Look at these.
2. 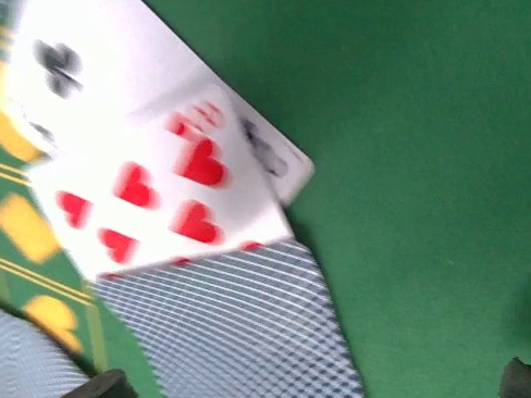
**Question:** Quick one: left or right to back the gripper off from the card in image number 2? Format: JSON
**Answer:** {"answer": "right"}

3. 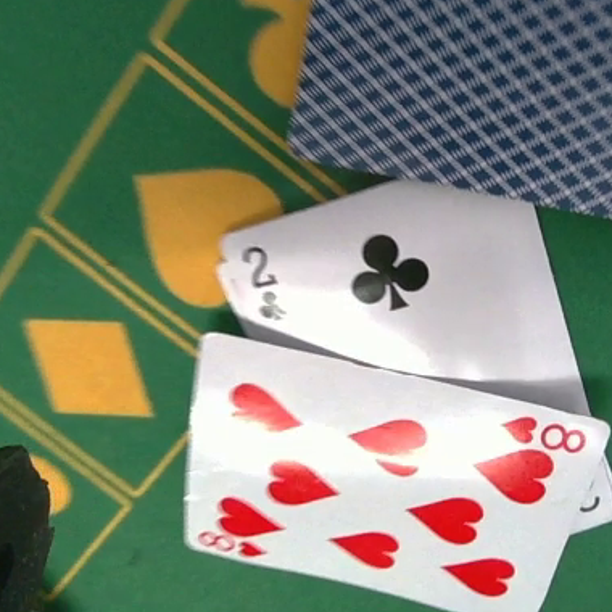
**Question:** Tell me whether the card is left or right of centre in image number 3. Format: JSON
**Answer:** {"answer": "right"}

